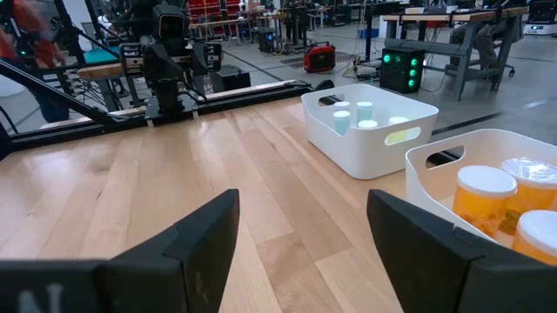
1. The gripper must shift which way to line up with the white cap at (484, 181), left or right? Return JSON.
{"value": "right"}
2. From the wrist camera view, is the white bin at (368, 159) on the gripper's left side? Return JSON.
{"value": false}
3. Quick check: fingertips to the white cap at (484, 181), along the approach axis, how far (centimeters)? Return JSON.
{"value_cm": 14.0}
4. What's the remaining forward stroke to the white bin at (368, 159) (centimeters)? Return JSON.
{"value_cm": 25.8}
